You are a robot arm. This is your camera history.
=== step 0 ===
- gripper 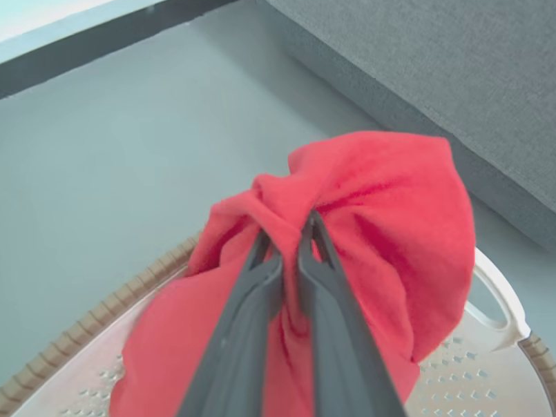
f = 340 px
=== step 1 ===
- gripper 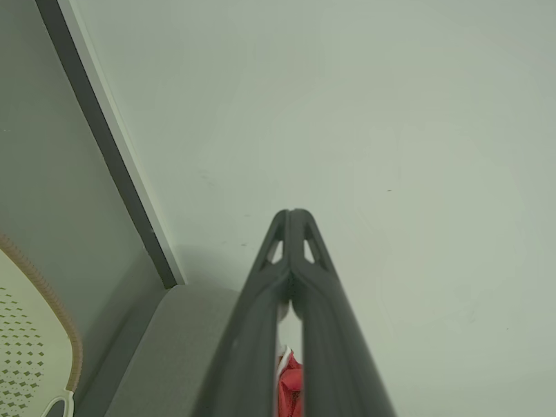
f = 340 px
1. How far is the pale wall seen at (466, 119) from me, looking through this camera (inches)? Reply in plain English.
It's 21.7 inches away.
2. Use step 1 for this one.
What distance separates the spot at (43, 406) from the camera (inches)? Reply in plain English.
About 16.8 inches.
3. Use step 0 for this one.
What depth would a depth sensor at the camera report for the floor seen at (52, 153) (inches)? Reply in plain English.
About 13.9 inches from the camera.
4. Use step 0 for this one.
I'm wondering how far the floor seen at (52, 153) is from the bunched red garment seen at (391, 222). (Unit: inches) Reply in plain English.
Roughly 14.5 inches.
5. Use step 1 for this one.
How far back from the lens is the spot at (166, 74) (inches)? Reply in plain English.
Approximately 22.6 inches.
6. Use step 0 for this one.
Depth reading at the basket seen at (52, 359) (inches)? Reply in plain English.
6.0 inches from the camera.
